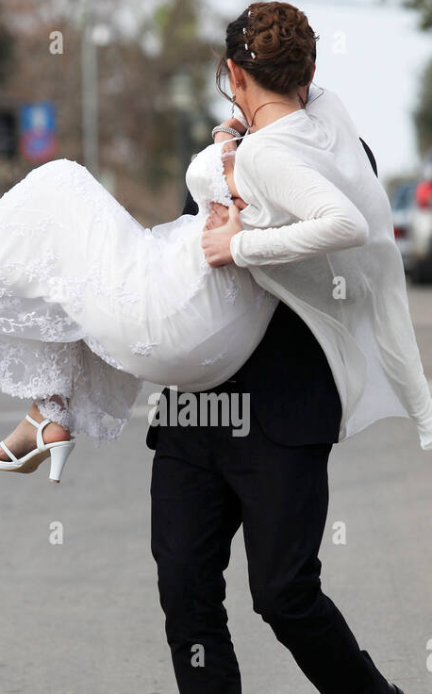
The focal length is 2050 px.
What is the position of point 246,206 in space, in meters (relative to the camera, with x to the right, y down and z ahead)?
(0.07, -0.33, 4.86)

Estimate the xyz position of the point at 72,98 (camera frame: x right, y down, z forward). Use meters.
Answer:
(-4.76, -8.21, 68.18)

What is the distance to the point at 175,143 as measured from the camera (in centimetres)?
6662

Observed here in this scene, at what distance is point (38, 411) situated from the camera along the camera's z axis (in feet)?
16.5

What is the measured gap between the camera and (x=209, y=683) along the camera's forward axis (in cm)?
501

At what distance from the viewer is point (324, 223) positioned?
462 cm

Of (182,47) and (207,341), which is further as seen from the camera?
(182,47)

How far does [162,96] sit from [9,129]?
29752 millimetres

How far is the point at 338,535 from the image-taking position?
29.0 ft

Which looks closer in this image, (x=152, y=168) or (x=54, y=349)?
(x=54, y=349)

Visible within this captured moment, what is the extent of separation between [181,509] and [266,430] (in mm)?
304

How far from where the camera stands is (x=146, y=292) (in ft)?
15.8

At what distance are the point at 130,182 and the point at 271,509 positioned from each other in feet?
230

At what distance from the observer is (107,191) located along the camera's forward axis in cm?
512

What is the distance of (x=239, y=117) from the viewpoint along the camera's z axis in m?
5.06

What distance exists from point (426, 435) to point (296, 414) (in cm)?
44

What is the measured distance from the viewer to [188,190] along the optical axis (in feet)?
16.5

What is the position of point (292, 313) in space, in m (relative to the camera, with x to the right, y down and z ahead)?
(0.19, -0.08, 4.99)

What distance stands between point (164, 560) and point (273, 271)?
0.77m

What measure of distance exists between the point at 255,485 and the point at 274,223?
0.63m

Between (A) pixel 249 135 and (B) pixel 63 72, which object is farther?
(B) pixel 63 72
